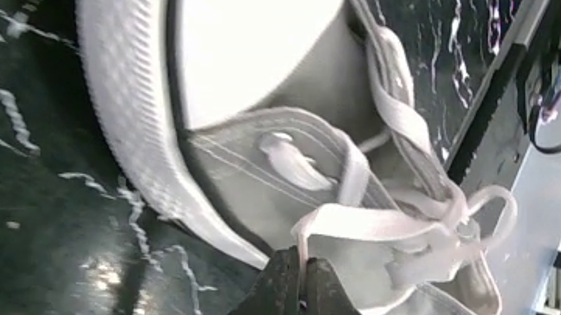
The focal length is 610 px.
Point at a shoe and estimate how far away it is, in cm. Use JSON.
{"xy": [252, 90], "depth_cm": 15.7}
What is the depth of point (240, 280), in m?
0.242
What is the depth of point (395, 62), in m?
0.192
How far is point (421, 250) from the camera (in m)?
0.218
